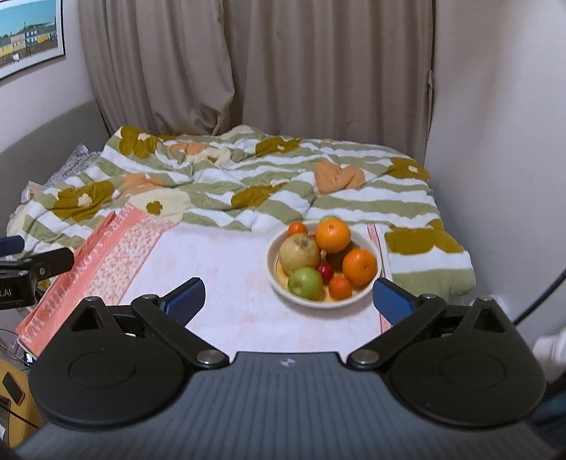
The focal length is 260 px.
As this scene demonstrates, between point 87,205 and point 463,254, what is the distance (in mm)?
1410

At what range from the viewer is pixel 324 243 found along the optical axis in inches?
16.61

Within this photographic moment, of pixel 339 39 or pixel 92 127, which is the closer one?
pixel 339 39

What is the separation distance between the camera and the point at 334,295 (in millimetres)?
397

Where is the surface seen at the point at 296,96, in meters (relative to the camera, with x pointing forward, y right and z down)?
(1.402, 0.057, -0.694)

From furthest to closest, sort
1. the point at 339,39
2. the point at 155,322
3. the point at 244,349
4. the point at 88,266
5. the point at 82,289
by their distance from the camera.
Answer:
1. the point at 339,39
2. the point at 88,266
3. the point at 82,289
4. the point at 244,349
5. the point at 155,322

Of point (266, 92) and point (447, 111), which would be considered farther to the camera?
point (266, 92)

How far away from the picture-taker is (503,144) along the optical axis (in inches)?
24.21

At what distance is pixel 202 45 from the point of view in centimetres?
114.4

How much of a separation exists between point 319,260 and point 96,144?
1.757m

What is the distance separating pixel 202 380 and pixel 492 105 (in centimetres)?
103.8

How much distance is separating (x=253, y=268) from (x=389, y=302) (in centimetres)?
37.8

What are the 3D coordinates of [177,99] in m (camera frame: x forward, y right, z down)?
(1.353, -0.645, -0.694)

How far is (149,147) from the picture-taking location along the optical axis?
1.135 meters

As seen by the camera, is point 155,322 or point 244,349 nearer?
point 155,322

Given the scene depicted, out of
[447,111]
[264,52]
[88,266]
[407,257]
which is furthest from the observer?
[264,52]

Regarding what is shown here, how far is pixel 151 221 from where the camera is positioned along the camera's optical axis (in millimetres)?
609

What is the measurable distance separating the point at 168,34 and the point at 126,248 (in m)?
1.278

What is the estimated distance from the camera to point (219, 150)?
125.7cm

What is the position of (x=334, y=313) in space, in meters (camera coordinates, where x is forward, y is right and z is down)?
(0.388, 0.074, 0.149)

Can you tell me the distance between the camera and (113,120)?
1459 mm

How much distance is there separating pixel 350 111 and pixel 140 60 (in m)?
1.327

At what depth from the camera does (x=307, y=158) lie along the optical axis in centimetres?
119.2
